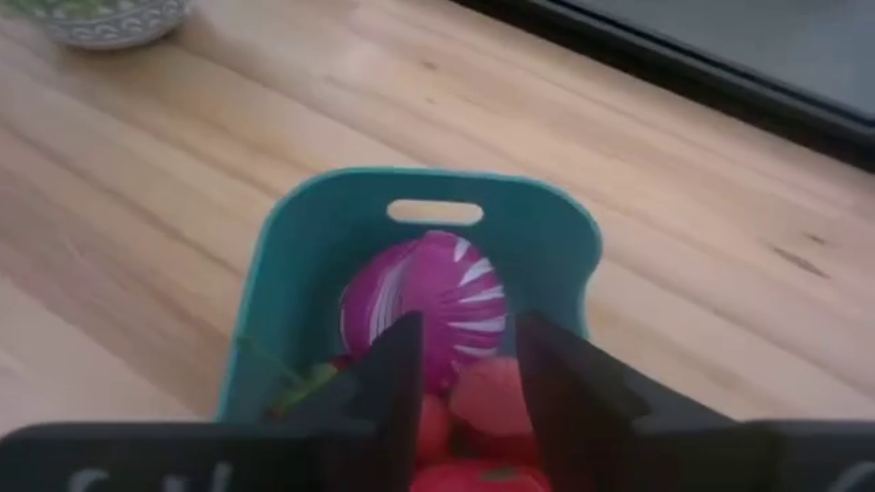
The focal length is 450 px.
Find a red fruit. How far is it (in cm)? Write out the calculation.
Pixel: (435, 425)
Opposite edges: (431, 462), (437, 398)
Size in the image = √((437 - 431)² + (462 - 398)²) = 64 px
Real size ≈ 1.7 cm
Distance from the camera = focal length · real size / size in the image = 450 · 1.7 / 64 = 12.0 cm
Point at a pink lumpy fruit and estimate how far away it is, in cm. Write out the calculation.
Pixel: (432, 278)
Opposite edges: (380, 253), (463, 366)
Size in the image = √((463 - 380)² + (366 - 253)²) = 140 px
Real size ≈ 4.6 cm
Distance from the camera = focal length · real size / size in the image = 450 · 4.6 / 140 = 14.8 cm
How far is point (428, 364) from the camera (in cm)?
13.1
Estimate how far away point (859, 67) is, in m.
0.289
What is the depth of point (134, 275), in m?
0.183
